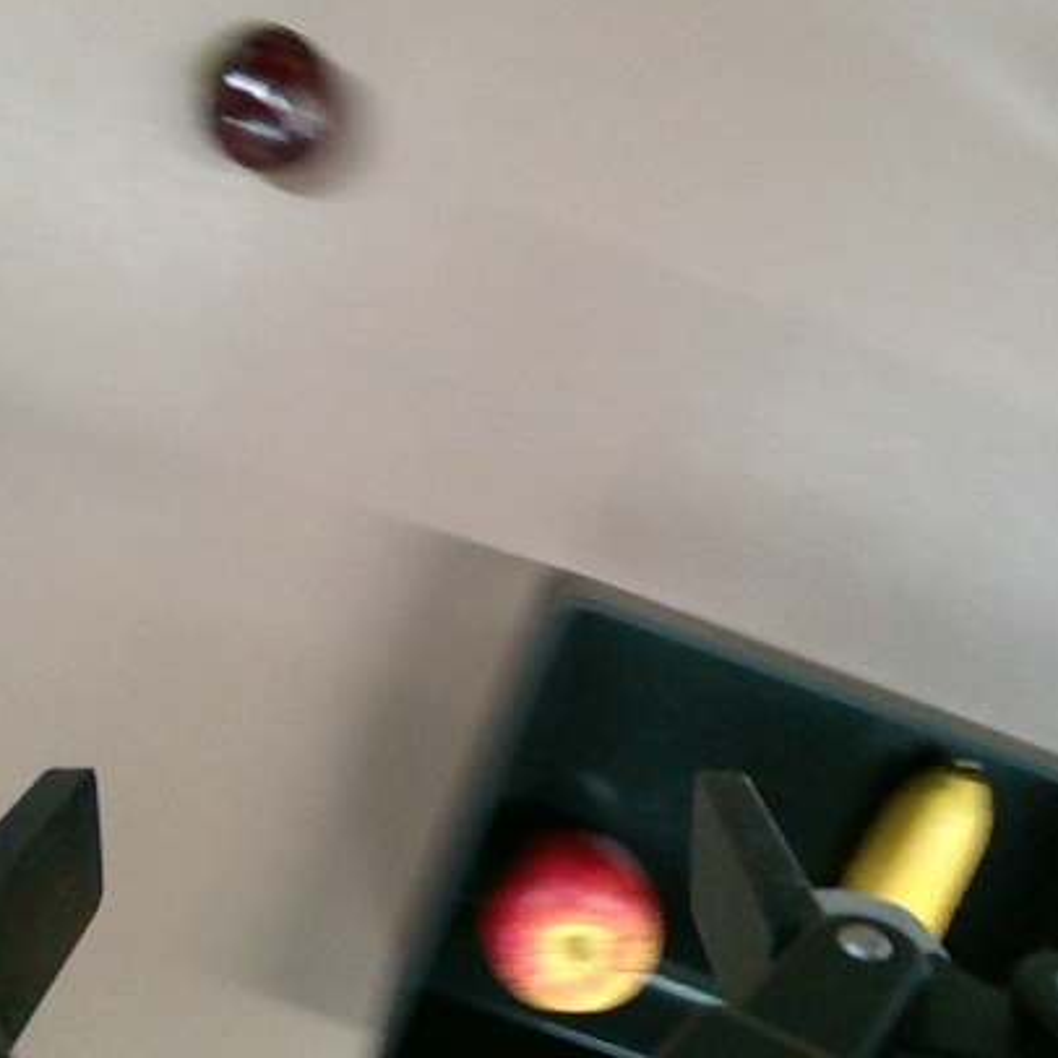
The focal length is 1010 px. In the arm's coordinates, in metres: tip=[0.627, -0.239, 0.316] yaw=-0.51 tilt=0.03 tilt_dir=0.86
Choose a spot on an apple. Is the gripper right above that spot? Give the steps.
Apple: at (569, 921)
Where the gripper would land: (434, 537)
Error right in the picture ~ 0.055 m
Error up in the picture ~ -0.157 m
Picture right, in the arm's axes = (cos(yaw), sin(yaw)) = (cos(-0.51), sin(-0.51)) = (0.873, -0.488)
Picture up, in the arm's axes = (-sin(yaw), cos(yaw)) = (0.488, 0.873)
Move = error right * picture right + error up * picture up = 0.055 * (0.873, -0.488) + (-0.157) * (0.488, 0.873) = (-0.029, -0.164) m
Goal = tip + move = (0.627, -0.239) + (-0.029, -0.164) = (0.598, -0.403) m
Length of the move = sqrt((-0.029)**2 + (-0.164)**2) = 0.167 m
Lined up (within 0.02 m)? 0.167 >= 0.02, so no
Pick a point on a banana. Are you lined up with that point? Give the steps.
Banana: at (915, 861)
Where the gripper would land: (434, 537)
Error right in the picture ~ 0.211 m
Error up in the picture ~ -0.141 m
Picture right, in the arm's axes = (cos(yaw), sin(yaw)) = (cos(-0.51), sin(-0.51)) = (0.873, -0.488)
Picture up, in the arm's axes = (-sin(yaw), cos(yaw)) = (0.488, 0.873)
Move = error right * picture right + error up * picture up = 0.211 * (0.873, -0.488) + (-0.141) * (0.488, 0.873) = (0.115, -0.226) m
Goal = tip + move = (0.627, -0.239) + (0.115, -0.226) = (0.742, -0.465) m
Length of the move = sqrt(0.115**2 + (-0.226)**2) = 0.254 m
Lined up (within 0.02 m)? 0.254 >= 0.02, so no
